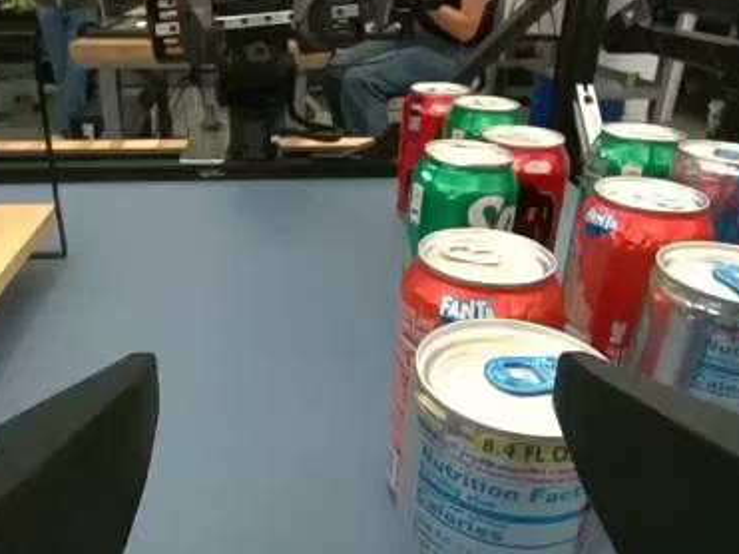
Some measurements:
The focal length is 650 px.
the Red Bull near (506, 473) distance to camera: 0.160 metres
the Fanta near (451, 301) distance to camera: 0.252 metres
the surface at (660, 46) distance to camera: 0.866 metres
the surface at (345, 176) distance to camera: 0.768 metres
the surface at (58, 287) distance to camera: 0.465 metres
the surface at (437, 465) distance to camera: 0.169 metres
